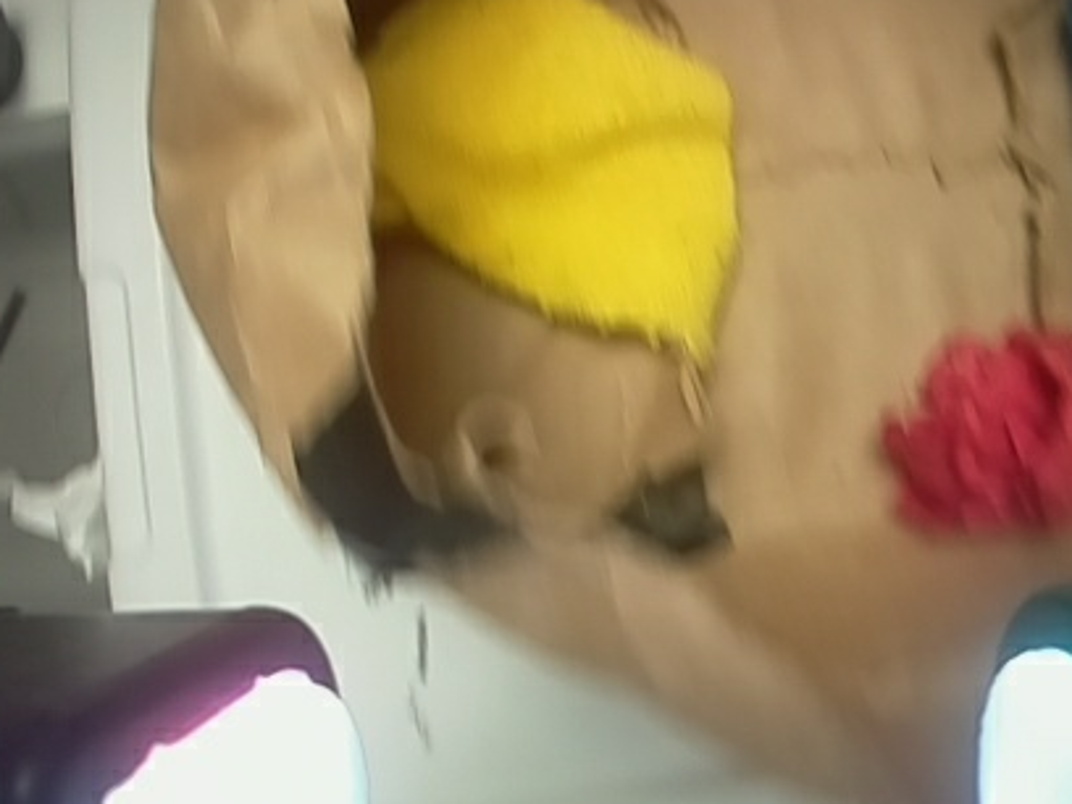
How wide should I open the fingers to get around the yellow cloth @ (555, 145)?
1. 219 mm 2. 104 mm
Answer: 2
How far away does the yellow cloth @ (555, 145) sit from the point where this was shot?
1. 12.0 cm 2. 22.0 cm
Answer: 2
